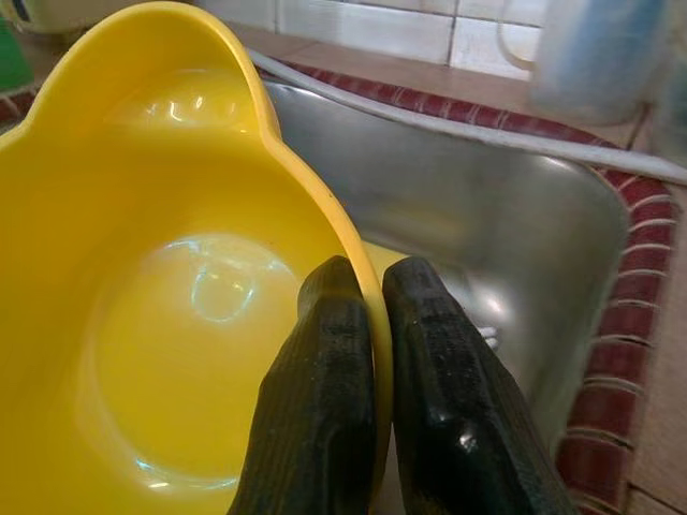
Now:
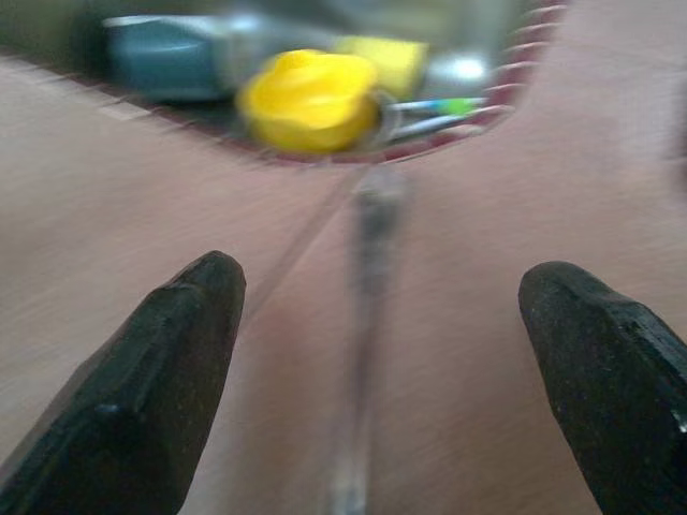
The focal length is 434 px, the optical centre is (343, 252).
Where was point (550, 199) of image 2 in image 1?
out of view
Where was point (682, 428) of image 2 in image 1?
on the gripper
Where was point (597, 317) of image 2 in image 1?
on the gripper
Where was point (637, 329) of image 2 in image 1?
on the gripper
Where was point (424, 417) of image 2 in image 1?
out of view
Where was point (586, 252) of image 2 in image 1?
out of view
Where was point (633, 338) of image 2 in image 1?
on the gripper
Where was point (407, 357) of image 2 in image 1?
out of view
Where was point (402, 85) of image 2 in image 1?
hidden
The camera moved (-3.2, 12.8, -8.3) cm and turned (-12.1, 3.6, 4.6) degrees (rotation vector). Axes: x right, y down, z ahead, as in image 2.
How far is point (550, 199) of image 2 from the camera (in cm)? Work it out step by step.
Same point in image 1: out of view, so can't triangulate
Depth by eye ≈ 14.9 cm
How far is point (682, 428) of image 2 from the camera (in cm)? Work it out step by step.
Same point in image 1: it moves with the camera, so can't triangulate
Depth by eye ≈ 5.4 cm
